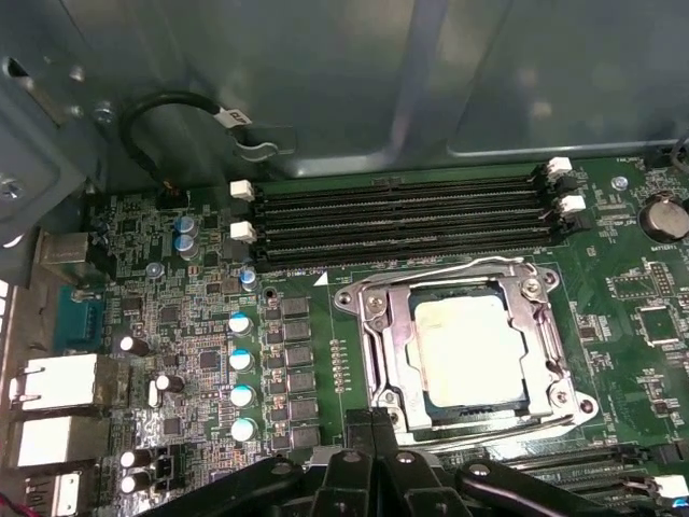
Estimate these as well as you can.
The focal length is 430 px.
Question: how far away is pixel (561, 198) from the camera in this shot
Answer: About 193 millimeters.

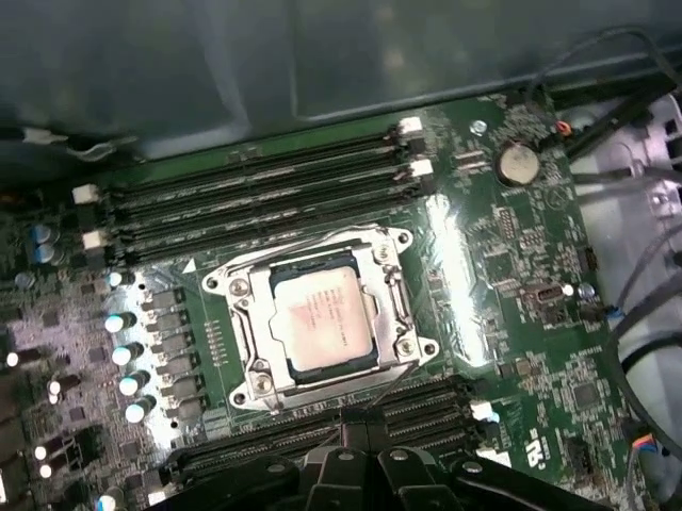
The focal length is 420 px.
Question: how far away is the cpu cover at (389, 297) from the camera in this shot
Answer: About 201 millimeters.

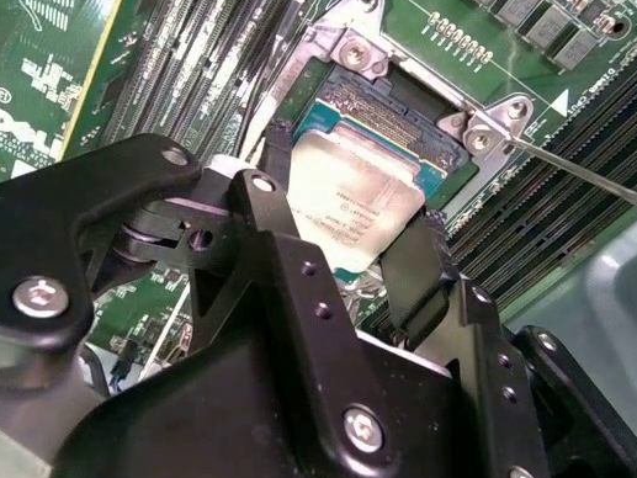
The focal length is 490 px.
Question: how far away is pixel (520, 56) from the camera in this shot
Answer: About 139 millimeters.

